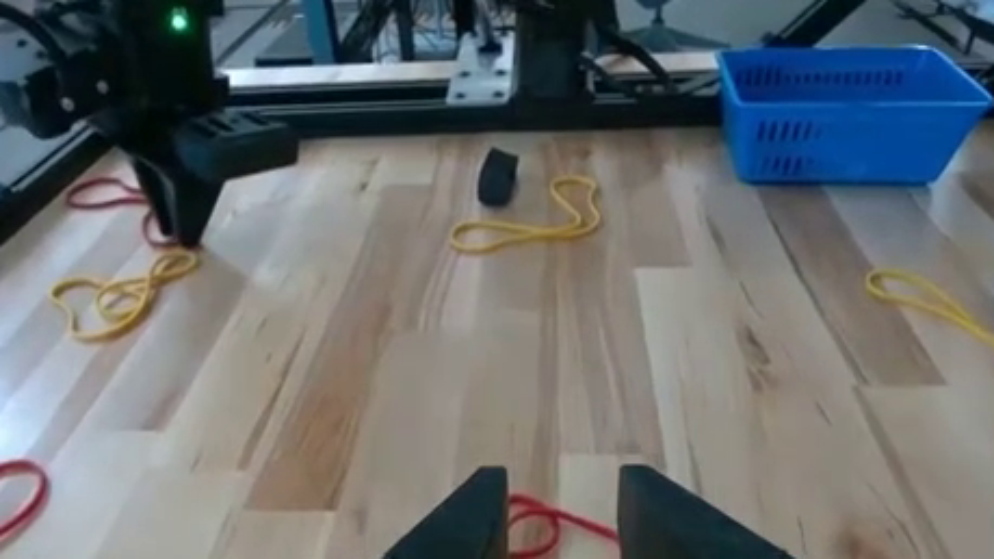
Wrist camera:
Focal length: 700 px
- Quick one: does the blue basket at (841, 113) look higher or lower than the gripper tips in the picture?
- higher
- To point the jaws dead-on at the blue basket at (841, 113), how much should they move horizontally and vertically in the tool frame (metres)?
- right 0.19 m and up 0.06 m
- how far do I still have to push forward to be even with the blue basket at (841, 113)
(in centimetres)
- 36 cm
